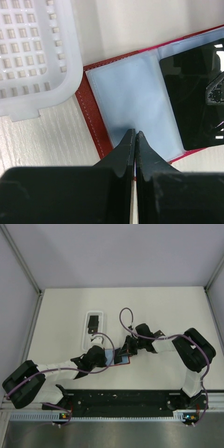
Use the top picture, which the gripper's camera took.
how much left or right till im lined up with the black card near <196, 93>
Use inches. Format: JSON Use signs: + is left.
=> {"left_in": -2.2}
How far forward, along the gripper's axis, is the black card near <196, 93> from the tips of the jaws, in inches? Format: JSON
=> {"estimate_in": 1.5}
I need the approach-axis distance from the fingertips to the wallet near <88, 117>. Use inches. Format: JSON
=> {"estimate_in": 0.4}
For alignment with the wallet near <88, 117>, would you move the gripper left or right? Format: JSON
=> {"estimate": "left"}
